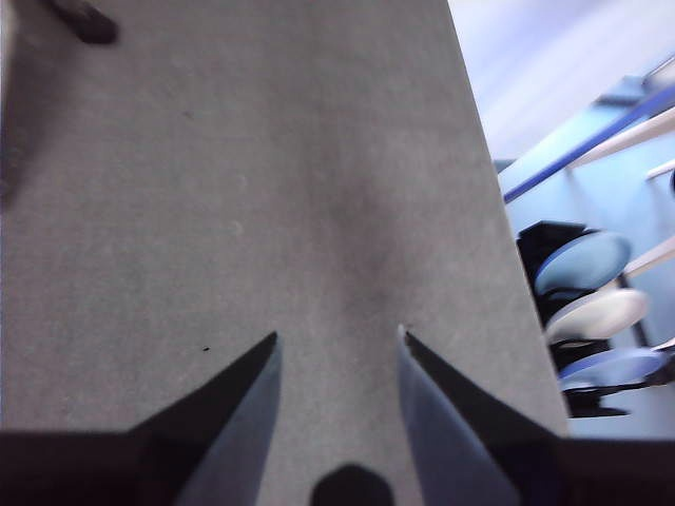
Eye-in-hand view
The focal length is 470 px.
does the surface at x=61, y=59 exceed 300 millimetres in distance from the camera
Return a boolean.
true
For this image, is the camera closer to the surface at x=334, y=373 or not, when compared with the surface at x=500, y=249? Return a boolean.
true
Distance of the surface at x=60, y=100 from camera < 600 millimetres? Return a boolean.
true
